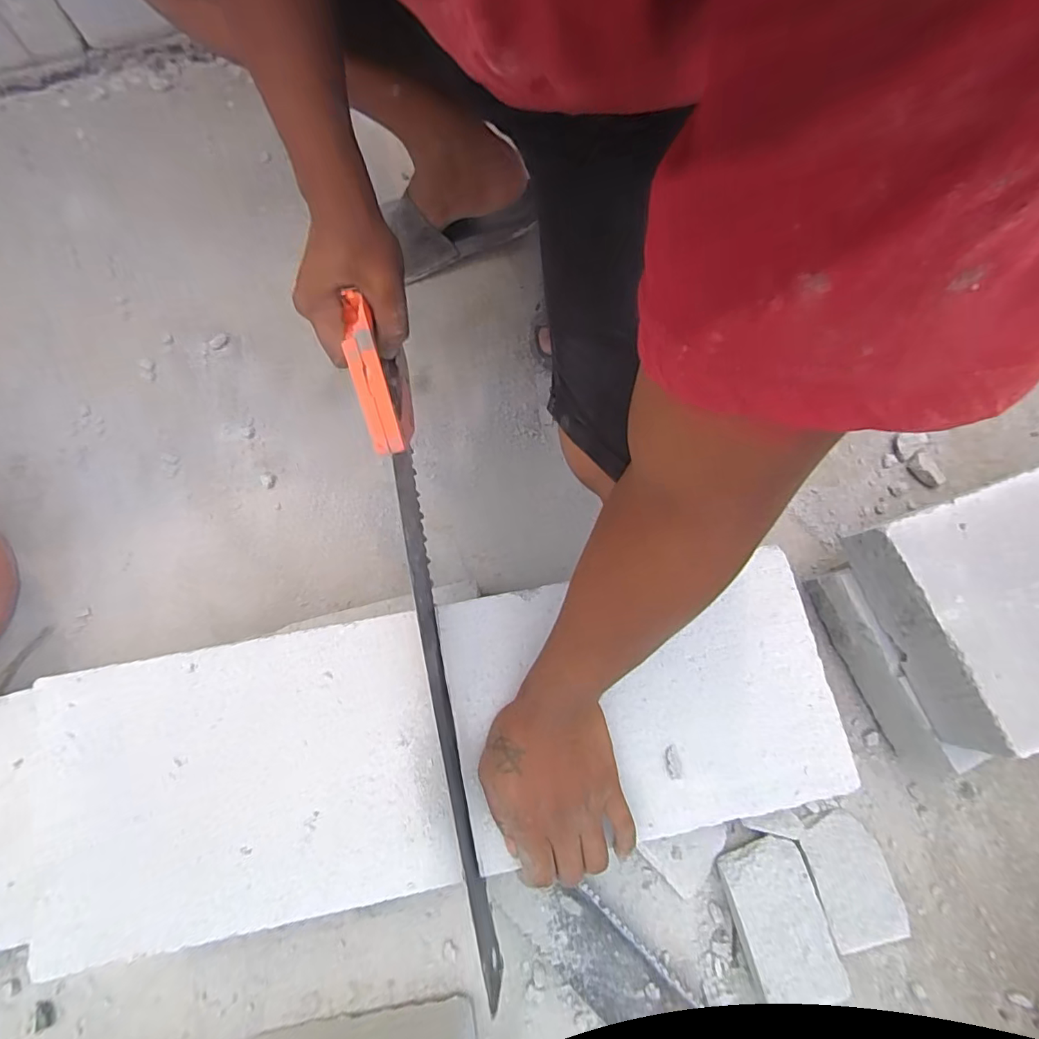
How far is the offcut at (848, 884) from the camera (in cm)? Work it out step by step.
Edges: (831, 812), (879, 946)
Real span ~ 13.7 cm
Span in pixels = sqrt((879 - 831)**2 + (946 - 812)**2) = 142 px
Focal length ~ 510 px
Depth = focal length * real span / span in pixels = 510 * 13.7 / 142 = 49.2 cm
